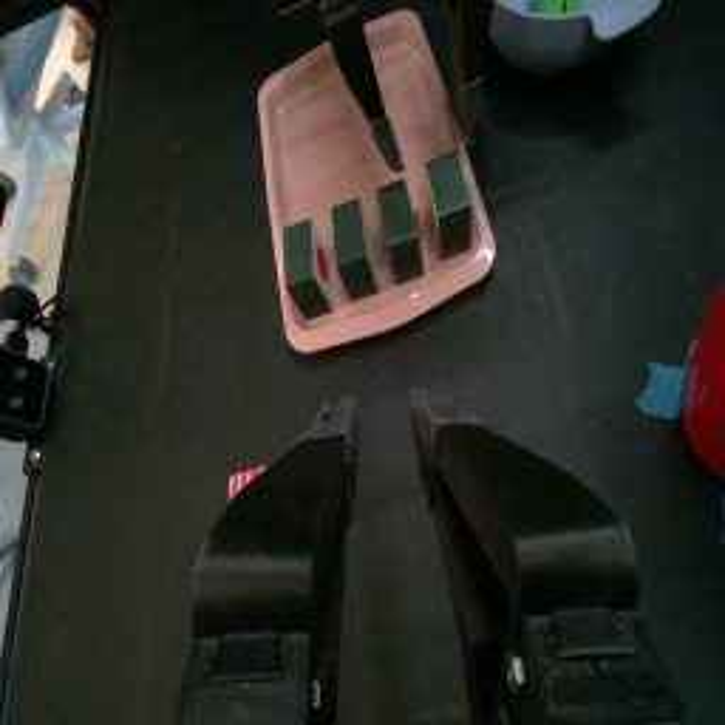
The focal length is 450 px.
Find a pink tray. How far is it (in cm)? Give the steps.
Position in the image: (318, 148)
Edge pixels: (315, 51), (401, 320)
Size in the image = √((401 - 315)² + (320 - 51)²) = 282 px
Real size ≈ 22.3 cm
Distance from the camera = focal length × real size / size in the image = 450 × 22.3 / 282 = 35.6 cm
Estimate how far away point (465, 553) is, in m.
0.112
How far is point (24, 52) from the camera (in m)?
1.115
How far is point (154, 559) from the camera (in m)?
0.294
